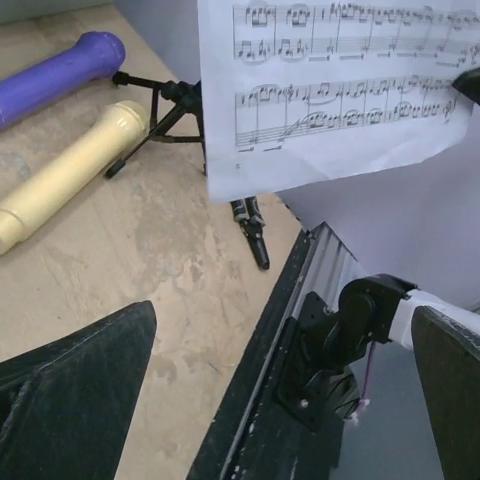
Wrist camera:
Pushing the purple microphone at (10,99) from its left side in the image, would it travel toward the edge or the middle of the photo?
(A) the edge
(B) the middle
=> B
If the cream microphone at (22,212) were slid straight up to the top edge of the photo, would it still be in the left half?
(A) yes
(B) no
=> A
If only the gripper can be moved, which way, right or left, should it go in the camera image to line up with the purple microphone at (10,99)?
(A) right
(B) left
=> B
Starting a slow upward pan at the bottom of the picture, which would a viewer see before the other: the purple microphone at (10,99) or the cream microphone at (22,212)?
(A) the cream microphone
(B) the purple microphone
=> A
